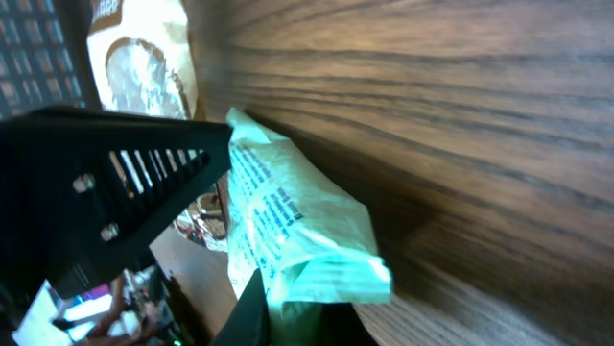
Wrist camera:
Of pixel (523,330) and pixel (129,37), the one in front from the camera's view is pixel (523,330).
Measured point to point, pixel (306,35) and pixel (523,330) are 107 millimeters apart.
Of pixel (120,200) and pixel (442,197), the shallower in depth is pixel (442,197).
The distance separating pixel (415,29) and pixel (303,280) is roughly 66 millimeters.
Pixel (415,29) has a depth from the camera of 77 millimeters.
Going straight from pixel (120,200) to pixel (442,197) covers 118 millimeters.
